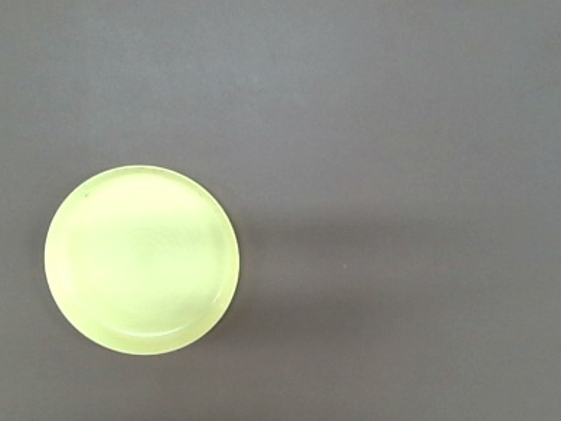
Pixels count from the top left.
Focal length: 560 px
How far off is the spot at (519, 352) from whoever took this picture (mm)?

582 mm or so.

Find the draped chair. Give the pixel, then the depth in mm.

I can't find the draped chair in this picture.

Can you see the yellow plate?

yes

